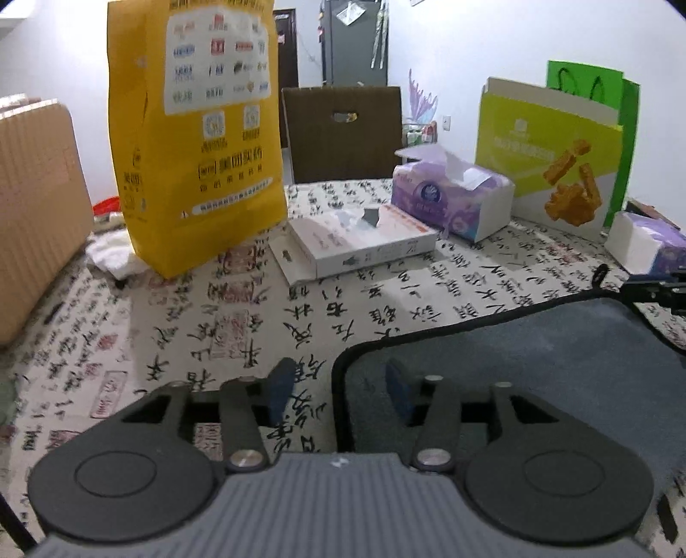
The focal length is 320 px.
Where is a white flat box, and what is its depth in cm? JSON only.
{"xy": [360, 245], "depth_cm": 29.2}
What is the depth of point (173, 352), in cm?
21.4
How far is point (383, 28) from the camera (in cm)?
215.5
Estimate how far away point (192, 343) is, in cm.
22.3
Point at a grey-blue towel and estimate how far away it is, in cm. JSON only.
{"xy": [536, 356], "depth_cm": 18.7}
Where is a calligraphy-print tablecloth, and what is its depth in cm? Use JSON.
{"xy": [257, 318], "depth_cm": 24.6}
